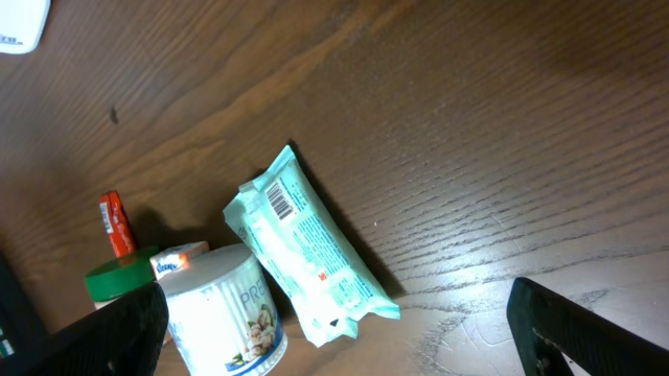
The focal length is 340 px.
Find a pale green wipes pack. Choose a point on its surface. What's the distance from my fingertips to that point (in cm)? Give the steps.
Where the fingertips would meet: at (330, 311), depth ≈ 9.5 cm
Pale green wipes pack: at (277, 215), depth ≈ 23.4 cm
Ahead = object depth − fingertip depth = 23.4 − 9.5 = 13.9 cm
Right of the fingertips ≈ -3.7 cm
Down from the fingertips ≈ -1.5 cm
Distance = √(ahead² + right² + down²) = √(13.9² + (-3.7)² + (-1.5)²) = 14.5 cm
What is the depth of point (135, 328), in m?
0.079
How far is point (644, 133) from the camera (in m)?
0.150
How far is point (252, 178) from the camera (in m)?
0.261
